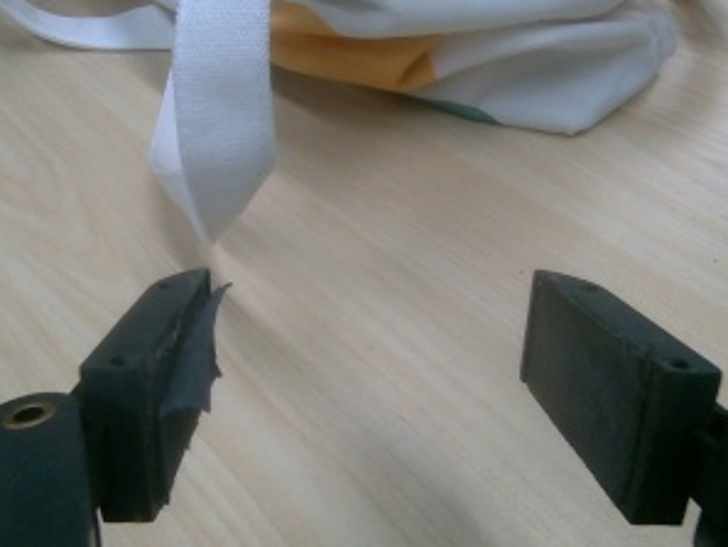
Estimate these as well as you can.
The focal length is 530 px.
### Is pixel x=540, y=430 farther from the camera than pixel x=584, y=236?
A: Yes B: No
B

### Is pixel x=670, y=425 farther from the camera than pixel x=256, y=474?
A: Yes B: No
B

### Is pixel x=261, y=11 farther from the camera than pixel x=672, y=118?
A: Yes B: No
B

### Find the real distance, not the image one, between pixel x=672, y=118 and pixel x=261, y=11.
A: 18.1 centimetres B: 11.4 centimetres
A

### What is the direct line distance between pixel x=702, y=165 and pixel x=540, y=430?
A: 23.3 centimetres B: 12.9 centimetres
B

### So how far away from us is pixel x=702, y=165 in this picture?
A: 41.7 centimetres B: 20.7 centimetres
B

